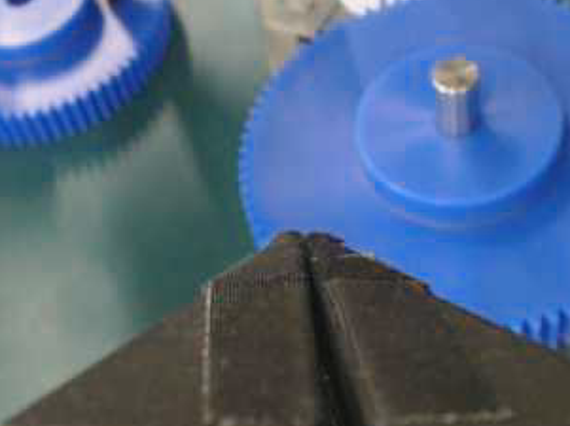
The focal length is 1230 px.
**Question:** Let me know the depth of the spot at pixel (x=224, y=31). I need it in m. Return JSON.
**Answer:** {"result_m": 0.48}

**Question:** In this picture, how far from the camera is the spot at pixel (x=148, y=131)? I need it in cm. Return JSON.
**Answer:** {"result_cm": 45}

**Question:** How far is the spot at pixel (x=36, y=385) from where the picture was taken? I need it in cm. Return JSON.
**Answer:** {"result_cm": 40}

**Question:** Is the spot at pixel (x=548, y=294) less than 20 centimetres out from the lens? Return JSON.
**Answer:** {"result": false}

